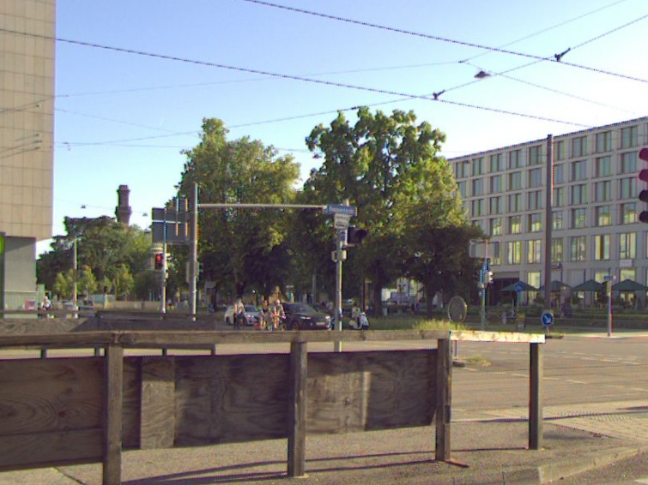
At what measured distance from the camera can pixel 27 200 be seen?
1519 inches

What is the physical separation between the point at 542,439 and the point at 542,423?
127cm

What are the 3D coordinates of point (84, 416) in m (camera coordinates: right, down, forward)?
(-1.58, 1.11, 5.50)

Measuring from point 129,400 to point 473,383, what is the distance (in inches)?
369

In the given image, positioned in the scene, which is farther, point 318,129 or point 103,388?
point 318,129

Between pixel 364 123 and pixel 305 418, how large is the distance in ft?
197

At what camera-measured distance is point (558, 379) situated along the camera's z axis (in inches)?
603

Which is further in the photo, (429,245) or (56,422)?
(429,245)

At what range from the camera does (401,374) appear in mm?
6911

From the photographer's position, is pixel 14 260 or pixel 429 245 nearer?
pixel 14 260

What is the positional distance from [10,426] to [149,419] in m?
0.92

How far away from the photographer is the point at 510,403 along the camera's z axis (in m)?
11.3

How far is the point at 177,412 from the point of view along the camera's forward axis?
588cm

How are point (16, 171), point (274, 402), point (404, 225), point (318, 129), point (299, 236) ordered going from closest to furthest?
point (274, 402) < point (16, 171) < point (404, 225) < point (318, 129) < point (299, 236)

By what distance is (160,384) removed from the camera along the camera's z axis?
5.81m

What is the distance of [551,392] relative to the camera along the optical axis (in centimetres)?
1300

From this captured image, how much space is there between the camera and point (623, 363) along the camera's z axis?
18949 mm

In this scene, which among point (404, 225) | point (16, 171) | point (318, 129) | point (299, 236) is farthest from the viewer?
point (299, 236)

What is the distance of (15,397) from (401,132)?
64.8 m

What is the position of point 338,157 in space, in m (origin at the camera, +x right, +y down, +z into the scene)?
(1.09, -6.37, 66.71)

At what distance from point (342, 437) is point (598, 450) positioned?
238cm

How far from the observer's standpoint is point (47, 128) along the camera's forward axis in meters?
39.2

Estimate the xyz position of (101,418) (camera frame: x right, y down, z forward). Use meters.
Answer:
(-1.46, 1.12, 5.49)
